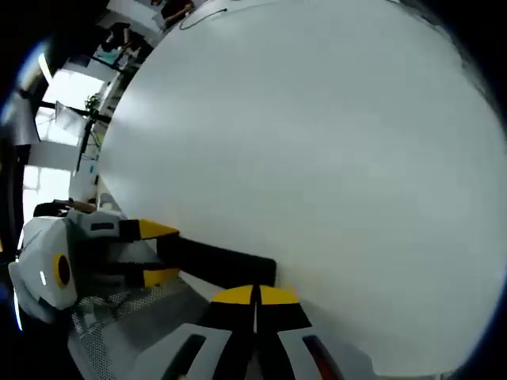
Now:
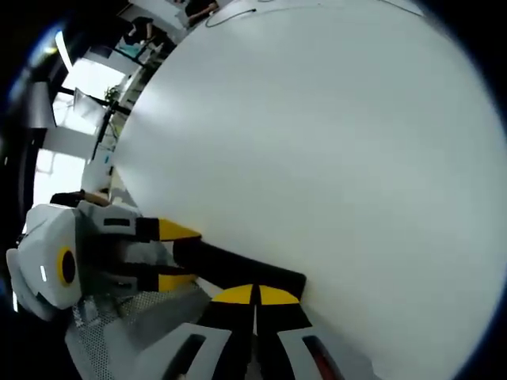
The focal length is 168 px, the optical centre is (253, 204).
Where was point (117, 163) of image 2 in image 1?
[102, 171]
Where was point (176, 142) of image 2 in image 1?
[154, 144]
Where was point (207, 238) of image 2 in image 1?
[184, 233]
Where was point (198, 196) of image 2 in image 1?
[177, 194]
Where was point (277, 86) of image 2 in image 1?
[246, 81]
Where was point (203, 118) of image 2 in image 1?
[178, 118]
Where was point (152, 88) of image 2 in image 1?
[130, 92]
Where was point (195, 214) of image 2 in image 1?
[175, 212]
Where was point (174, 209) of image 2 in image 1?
[156, 209]
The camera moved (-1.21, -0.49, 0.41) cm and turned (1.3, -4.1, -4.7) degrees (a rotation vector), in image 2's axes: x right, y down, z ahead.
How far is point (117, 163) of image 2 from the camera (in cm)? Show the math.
Match in image 1: (102, 171)
Lens distortion: too large to triangulate
Depth by eye ~ 42.7 cm
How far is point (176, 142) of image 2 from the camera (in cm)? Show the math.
Match in image 1: (154, 144)
Lens distortion: too large to triangulate
Depth by eye ~ 22.6 cm
